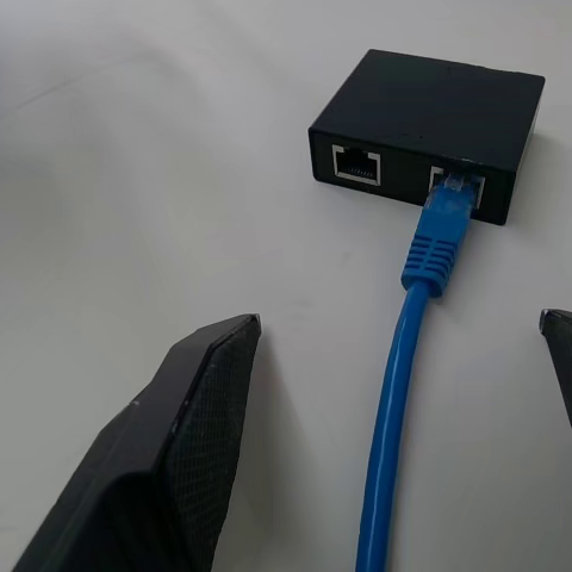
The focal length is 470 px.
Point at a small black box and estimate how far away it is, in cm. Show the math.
Location: (377, 142)
Edges: (328, 103), (523, 151)
Size in pixels = sqrt((523 - 328)**2 + (151 - 103)**2) = 201 px
Actual size ~ 5.8 cm
Distance = focal length * actual size / size in pixels = 470 * 5.8 / 201 = 13.6 cm
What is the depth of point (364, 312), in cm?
11.4
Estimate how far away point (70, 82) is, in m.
0.195
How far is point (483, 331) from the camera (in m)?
0.109
